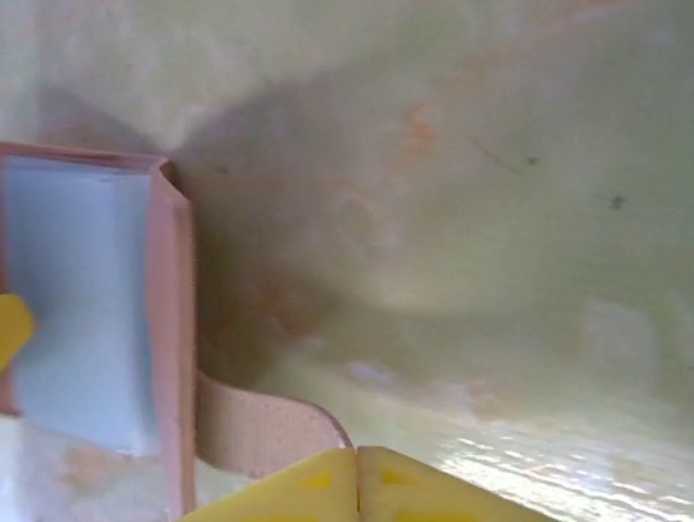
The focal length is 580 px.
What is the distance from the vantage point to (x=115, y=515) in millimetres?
249

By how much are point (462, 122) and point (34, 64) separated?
200mm

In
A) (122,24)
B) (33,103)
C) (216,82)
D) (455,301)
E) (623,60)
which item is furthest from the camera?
(33,103)

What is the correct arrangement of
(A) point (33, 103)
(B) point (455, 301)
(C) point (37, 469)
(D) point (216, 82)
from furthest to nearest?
1. (C) point (37, 469)
2. (A) point (33, 103)
3. (D) point (216, 82)
4. (B) point (455, 301)

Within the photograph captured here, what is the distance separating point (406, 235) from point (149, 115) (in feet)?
0.344

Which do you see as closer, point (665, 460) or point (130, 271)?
point (665, 460)

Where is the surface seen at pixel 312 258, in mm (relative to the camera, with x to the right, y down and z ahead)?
(-9, -1, 149)

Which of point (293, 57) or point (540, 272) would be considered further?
point (293, 57)

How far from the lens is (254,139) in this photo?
15.6 cm

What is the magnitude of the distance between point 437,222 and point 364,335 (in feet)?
0.116

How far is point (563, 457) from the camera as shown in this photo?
0.371ft

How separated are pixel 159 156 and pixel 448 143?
10.5cm

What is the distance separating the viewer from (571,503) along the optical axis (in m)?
0.113

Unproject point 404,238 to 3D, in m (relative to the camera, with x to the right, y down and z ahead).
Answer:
(0.013, -0.005, 0.129)

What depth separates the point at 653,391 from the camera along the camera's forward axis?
100 millimetres

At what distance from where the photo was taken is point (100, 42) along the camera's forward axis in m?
0.199

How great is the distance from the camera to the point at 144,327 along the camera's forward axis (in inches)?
7.29

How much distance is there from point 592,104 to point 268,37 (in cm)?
8.4

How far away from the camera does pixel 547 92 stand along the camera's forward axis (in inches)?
4.09

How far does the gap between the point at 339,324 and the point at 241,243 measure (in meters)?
0.041

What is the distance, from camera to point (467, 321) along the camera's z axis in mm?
122

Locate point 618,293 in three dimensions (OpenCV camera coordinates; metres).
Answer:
(0.048, 0.006, 0.101)

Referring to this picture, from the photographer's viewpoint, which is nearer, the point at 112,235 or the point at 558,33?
the point at 558,33
